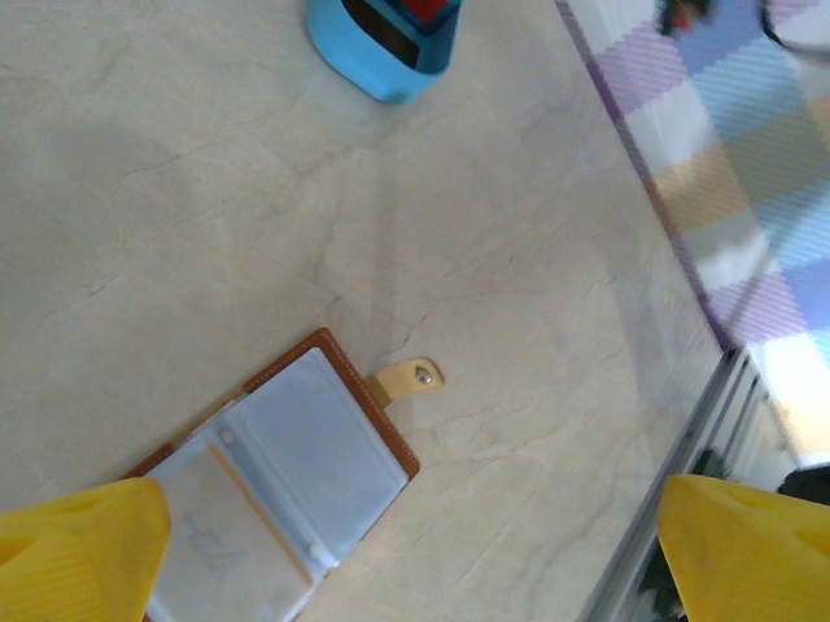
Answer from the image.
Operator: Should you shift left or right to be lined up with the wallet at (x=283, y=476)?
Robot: Left.
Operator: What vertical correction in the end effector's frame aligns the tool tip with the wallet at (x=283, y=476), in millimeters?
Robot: 109mm down.
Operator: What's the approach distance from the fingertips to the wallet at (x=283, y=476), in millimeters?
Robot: 121mm.
